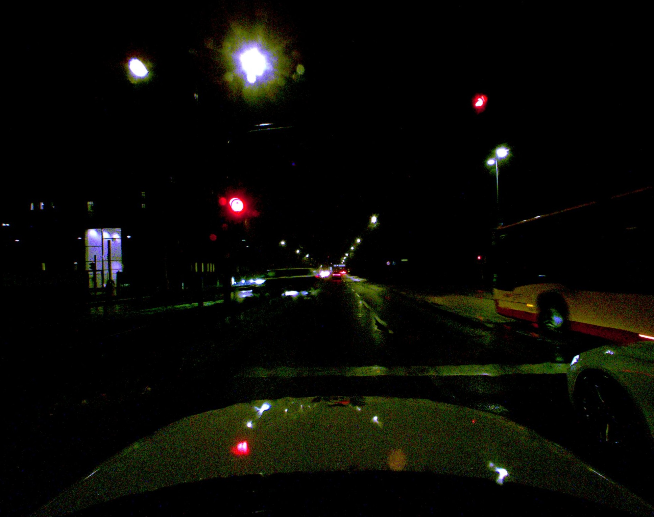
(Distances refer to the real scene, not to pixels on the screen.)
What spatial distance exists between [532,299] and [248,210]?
24.8 ft

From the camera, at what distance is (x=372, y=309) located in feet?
43.9

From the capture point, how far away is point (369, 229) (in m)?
57.9

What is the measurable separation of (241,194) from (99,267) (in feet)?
86.2

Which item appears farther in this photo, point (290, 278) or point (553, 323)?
point (290, 278)

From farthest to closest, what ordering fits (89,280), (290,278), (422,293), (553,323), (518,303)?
(89,280) → (290,278) → (422,293) → (518,303) → (553,323)

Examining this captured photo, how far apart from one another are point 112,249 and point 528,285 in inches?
1252

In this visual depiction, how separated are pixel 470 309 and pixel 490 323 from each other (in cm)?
356

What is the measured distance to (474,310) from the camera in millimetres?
12051

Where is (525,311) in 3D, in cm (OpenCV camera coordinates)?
(508, 134, 816)

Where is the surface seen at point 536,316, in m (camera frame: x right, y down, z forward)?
(5.09, 1.40, 7.76)

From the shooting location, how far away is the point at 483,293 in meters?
18.9

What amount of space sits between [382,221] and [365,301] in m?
41.9

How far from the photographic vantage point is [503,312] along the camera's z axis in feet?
30.1

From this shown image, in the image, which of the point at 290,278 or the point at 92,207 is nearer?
the point at 290,278

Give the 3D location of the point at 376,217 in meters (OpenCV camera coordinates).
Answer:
(8.20, -6.48, 53.31)

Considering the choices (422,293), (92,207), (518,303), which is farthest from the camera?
(92,207)

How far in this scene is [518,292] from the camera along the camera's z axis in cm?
854

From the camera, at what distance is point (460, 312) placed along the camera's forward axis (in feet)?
38.8

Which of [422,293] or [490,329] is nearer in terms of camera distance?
[490,329]

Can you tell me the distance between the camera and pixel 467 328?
8.55 m

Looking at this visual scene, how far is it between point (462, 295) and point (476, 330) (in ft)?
35.3

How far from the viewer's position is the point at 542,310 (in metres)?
7.52
